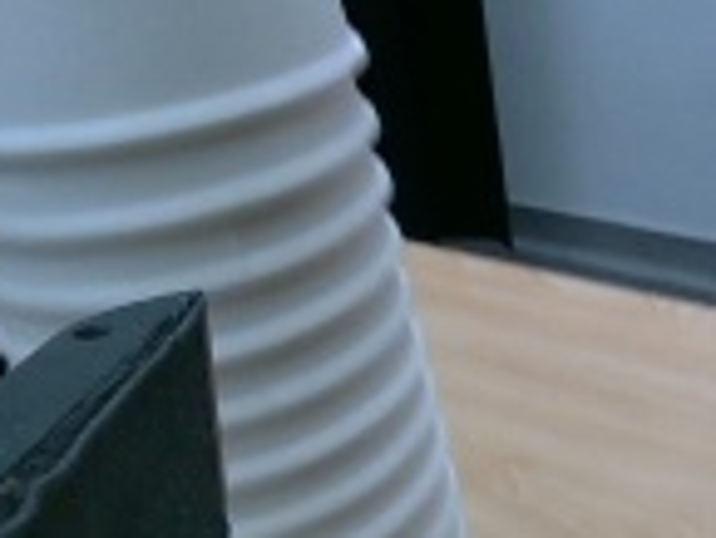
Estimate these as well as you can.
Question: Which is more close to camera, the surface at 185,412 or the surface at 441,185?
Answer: surface at 185,412

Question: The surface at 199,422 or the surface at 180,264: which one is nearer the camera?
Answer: surface at 199,422

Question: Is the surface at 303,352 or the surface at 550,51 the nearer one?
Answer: surface at 303,352

